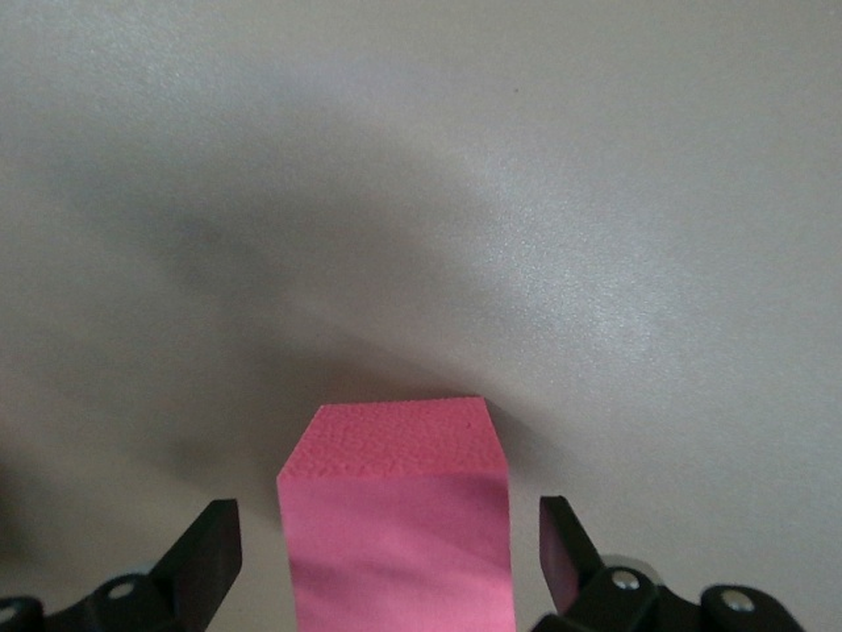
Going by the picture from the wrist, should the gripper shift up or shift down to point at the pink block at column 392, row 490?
up
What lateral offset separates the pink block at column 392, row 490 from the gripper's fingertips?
0.3 centimeters to the right
